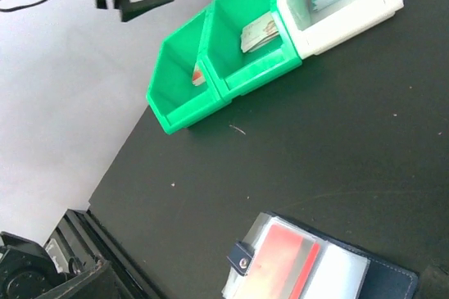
forward end effector travel left to the white end bin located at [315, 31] = 33.0 cm
end effector lateral offset to the white end bin = 5.7 cm right
